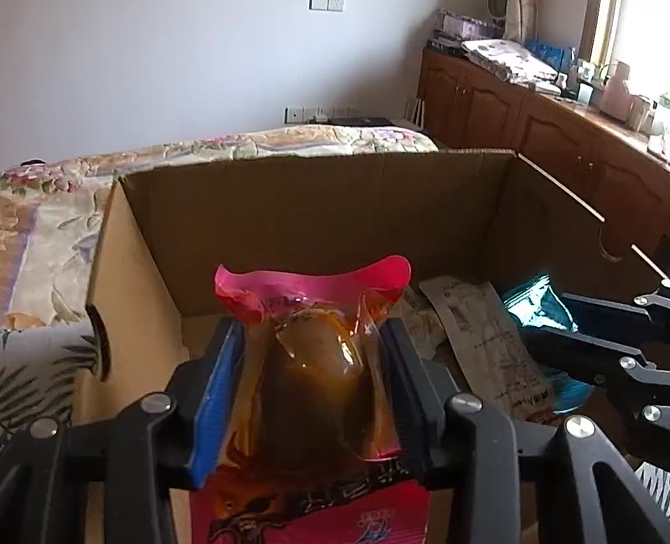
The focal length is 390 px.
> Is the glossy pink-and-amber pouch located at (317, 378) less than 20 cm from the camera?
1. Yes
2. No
1
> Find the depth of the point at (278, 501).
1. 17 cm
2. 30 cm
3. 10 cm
3
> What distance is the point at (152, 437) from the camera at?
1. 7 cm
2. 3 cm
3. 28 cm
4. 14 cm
1
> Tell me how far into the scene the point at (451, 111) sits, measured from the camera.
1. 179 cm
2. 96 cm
1
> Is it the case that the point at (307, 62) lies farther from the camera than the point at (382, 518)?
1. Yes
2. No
1
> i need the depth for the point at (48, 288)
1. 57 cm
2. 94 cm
1
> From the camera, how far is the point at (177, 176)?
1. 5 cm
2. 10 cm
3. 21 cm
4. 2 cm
3
